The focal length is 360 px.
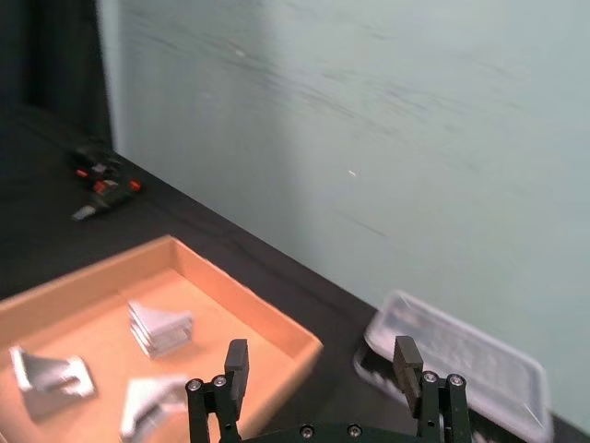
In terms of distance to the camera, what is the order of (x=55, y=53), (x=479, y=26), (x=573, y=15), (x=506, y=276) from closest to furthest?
(x=573, y=15), (x=479, y=26), (x=506, y=276), (x=55, y=53)

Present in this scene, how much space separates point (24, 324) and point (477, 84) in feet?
2.006

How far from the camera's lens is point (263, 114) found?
2.488 feet

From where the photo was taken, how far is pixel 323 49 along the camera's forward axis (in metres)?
0.645

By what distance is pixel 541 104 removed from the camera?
492 millimetres

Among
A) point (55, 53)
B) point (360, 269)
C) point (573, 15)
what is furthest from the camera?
point (55, 53)

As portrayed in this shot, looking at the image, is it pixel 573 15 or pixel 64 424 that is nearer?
pixel 64 424

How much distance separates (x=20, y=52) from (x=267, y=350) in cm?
84.2

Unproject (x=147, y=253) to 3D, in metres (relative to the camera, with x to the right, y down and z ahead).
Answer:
(-0.153, 0.033, 0.378)

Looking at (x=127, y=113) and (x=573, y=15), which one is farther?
(x=127, y=113)

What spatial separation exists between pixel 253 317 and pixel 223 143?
0.573 metres

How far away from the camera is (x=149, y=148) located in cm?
100.9

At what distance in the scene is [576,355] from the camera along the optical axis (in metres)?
0.567

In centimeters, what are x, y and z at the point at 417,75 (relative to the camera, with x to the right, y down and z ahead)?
(19.4, -23.2, 57.0)

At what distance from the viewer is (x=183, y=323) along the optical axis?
0.316 metres

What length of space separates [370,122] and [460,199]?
0.202 meters

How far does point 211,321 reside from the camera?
36.2 cm

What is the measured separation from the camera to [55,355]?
0.960 ft

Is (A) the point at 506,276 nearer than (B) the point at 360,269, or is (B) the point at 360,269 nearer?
(A) the point at 506,276

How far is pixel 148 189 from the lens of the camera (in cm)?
54.4

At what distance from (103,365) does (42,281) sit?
0.124m

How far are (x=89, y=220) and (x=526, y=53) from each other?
0.612 m

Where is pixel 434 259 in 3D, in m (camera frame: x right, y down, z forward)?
(0.252, 0.068, 0.651)
